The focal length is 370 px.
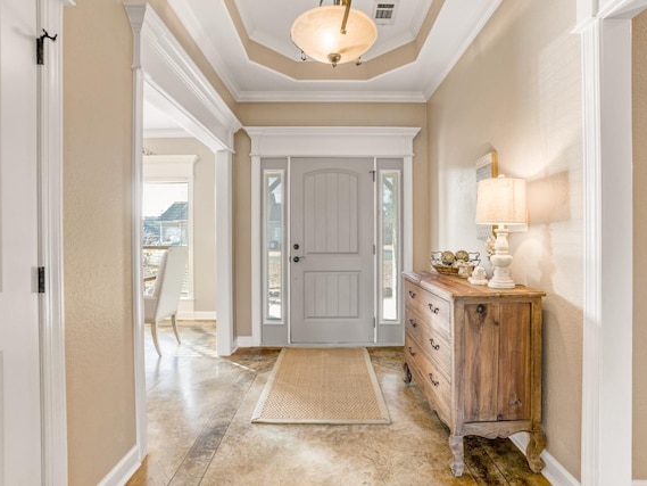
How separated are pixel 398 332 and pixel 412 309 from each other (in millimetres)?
1381

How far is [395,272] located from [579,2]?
112 inches

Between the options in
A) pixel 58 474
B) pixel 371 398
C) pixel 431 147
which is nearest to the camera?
pixel 58 474

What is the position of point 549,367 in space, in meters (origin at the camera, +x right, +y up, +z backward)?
(1.15, -0.63, -1.88)

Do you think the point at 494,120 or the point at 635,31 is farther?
the point at 494,120

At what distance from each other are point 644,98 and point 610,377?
1.19 meters

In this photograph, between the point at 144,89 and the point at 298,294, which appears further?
the point at 298,294

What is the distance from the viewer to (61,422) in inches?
58.0

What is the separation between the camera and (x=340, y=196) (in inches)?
159

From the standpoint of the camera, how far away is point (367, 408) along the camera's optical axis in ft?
8.64

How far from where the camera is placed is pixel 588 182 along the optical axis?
158 centimetres

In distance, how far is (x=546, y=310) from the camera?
1.91m

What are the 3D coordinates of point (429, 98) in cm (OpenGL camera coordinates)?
(112, 153, -395)

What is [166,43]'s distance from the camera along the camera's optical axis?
7.42 ft

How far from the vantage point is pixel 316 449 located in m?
2.16

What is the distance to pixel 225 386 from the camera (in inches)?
120

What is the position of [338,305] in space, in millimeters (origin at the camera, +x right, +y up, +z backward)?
(163, -681, -4076)

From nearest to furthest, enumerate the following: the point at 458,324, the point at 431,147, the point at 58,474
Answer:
the point at 58,474 < the point at 458,324 < the point at 431,147

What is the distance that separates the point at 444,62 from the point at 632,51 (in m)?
1.90

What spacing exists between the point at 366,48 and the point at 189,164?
409 cm

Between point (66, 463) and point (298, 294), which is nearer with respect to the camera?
point (66, 463)

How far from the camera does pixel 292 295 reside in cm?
406

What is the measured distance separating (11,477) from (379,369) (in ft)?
8.68
